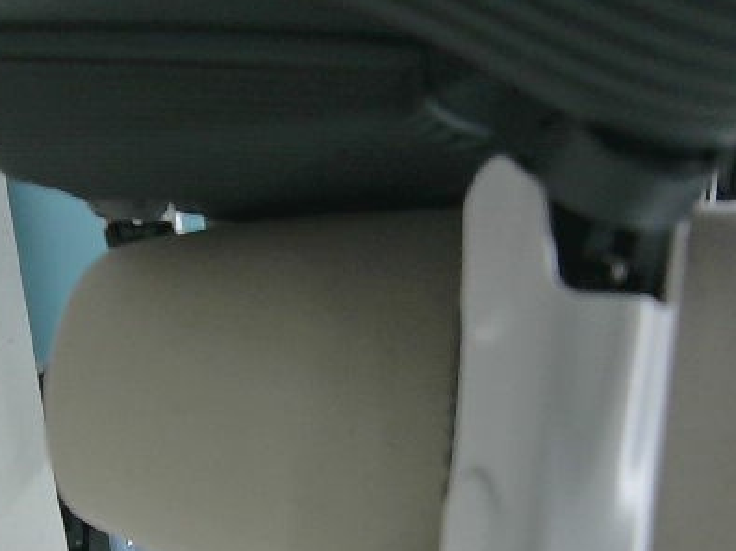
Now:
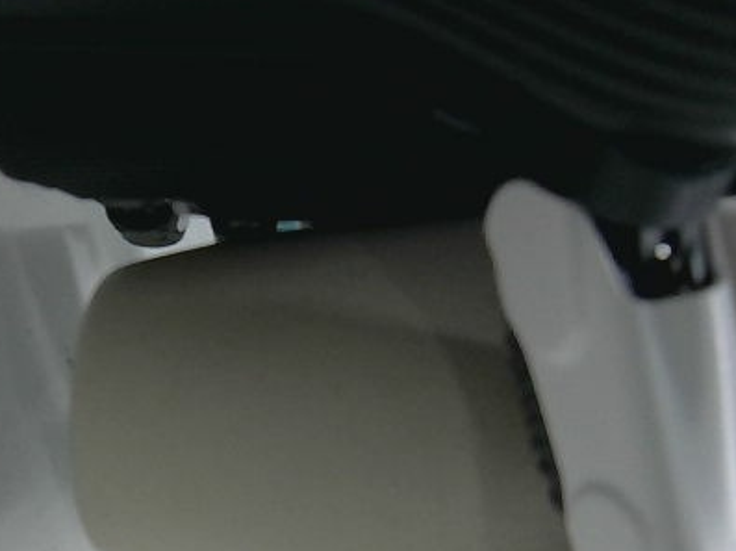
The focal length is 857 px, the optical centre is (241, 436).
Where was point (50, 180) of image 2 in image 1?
on the gripper
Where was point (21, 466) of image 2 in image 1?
out of view
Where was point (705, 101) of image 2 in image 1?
on the gripper
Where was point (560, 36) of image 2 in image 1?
on the gripper
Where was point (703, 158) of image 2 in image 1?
on the gripper
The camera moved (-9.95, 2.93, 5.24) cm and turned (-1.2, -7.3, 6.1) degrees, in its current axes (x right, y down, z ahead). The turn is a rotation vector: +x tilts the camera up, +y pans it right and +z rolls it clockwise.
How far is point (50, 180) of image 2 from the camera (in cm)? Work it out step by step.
Same point in image 1: it moves with the camera, so can't triangulate
Estimated depth ≈ 9.8 cm
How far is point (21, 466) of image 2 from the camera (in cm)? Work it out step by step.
Same point in image 1: out of view, so can't triangulate
Estimated depth ≈ 19.9 cm
